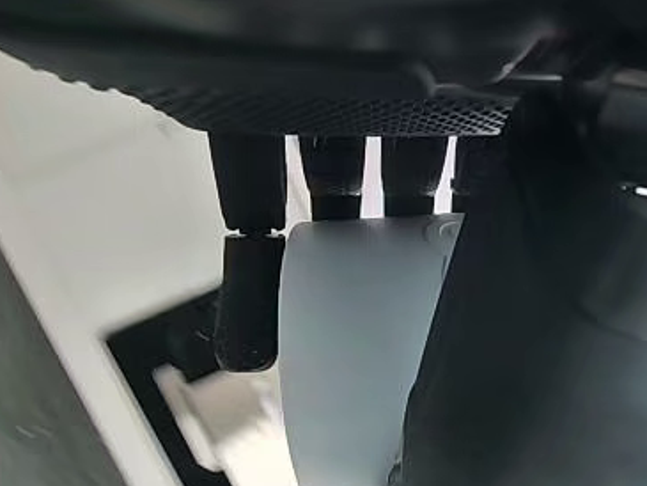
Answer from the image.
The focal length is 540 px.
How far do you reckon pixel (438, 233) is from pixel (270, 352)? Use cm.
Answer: 5.5 centimetres
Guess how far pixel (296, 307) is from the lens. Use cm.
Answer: 13.0 centimetres
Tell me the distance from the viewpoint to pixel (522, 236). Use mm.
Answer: 65 millimetres
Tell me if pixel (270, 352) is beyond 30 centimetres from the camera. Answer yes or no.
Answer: no
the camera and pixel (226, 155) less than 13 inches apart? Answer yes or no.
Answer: yes
